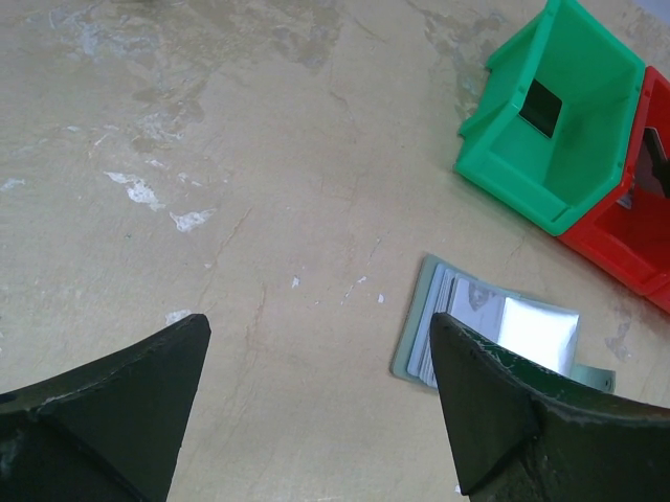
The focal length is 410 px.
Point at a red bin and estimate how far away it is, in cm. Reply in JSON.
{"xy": [626, 256], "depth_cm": 37.4}
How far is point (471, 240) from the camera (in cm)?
37.0
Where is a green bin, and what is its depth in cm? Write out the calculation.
Position in the image: (548, 131)
Endpoints: (501, 199), (611, 34)
Apparent size = √((611 − 501)² + (199 − 34)²) = 198 px
Real size ≈ 18.8 cm
Distance from the camera = focal length × real size ÷ apparent size = 410 × 18.8 ÷ 198 = 38.9 cm
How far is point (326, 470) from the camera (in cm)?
29.0
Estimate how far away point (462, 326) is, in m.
0.13
